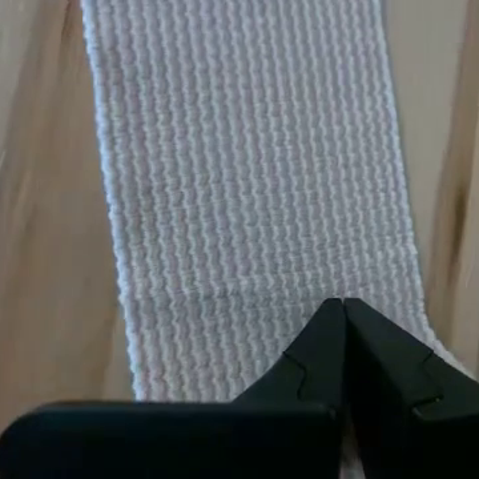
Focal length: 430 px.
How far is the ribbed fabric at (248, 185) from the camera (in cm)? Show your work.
True size ≈ 7.3 cm
Endpoints: (109, 207), (401, 161)
Apparent size = √((401 - 109)² + (207 - 161)²) = 296 px
Distance = focal length · true size / apparent size = 430 · 7.3 / 296 = 10.6 cm
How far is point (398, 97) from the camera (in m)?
0.114
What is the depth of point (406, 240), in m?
0.112
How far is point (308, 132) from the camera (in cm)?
10.7
